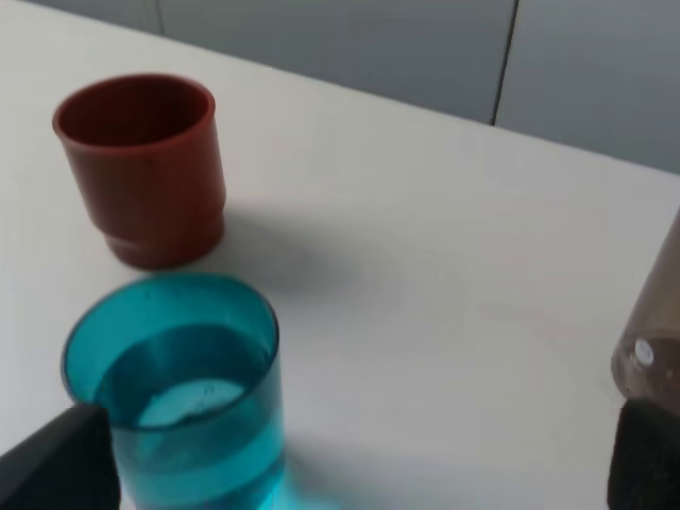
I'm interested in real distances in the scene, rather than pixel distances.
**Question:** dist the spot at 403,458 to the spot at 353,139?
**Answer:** I'd say 24.7 centimeters.

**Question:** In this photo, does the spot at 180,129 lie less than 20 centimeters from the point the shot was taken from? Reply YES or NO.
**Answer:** NO

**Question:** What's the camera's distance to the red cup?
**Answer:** Roughly 31.3 centimeters.

